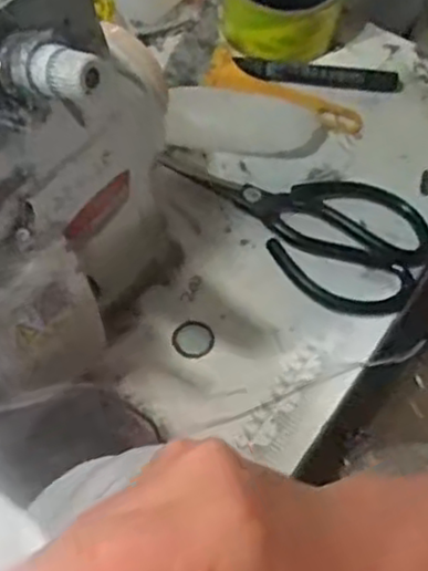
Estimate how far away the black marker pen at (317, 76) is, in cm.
57.9
